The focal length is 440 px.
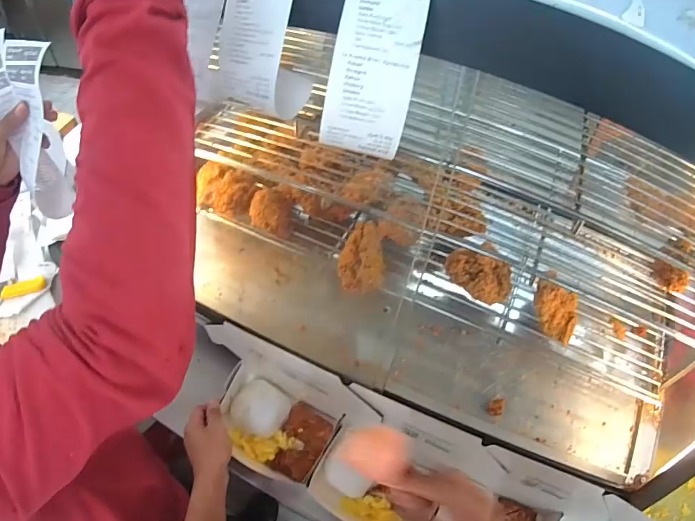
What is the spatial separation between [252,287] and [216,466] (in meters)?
0.266

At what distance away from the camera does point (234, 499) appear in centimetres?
117.1

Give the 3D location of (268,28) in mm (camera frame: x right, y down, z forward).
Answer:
(-57, -174, 294)

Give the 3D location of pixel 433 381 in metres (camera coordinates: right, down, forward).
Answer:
(0.115, 0.159, 0.562)

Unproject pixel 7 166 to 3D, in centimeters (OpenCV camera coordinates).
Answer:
(-36.6, -10.4, 36.5)

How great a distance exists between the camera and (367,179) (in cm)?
65.0

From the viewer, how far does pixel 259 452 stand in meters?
0.599

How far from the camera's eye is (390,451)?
364mm

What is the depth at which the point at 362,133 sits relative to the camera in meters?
0.300

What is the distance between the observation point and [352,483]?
56.8 centimetres

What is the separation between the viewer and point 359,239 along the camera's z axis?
581mm

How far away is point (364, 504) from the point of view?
0.557 metres

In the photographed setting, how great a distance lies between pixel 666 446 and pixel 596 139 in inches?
18.70

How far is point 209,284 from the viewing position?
2.134 ft

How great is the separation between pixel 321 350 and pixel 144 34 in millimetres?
451
